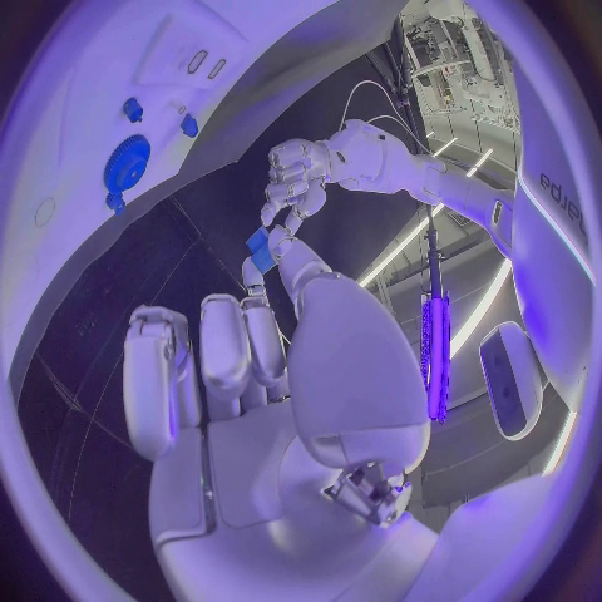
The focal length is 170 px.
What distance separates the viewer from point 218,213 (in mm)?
792

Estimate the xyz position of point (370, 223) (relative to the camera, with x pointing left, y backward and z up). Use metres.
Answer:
(-0.547, -1.116, 0.449)

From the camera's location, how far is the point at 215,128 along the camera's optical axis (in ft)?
0.78

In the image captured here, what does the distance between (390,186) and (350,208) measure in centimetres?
83.5

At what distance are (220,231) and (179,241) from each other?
221 mm

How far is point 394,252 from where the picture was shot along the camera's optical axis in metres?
2.17

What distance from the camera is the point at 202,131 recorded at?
0.21m

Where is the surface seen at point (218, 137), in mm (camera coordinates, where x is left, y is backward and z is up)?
(169, -284, 289)

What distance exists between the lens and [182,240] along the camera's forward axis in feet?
2.31

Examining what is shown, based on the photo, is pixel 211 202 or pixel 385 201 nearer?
pixel 211 202

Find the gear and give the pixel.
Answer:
(124, 162)

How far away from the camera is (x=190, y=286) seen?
2.360 ft

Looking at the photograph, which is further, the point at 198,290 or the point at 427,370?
the point at 198,290

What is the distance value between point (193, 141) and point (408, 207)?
1489 mm

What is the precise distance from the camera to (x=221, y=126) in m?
0.25

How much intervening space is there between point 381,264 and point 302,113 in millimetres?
2125

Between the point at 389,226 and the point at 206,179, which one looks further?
the point at 389,226

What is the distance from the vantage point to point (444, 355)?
0.45m
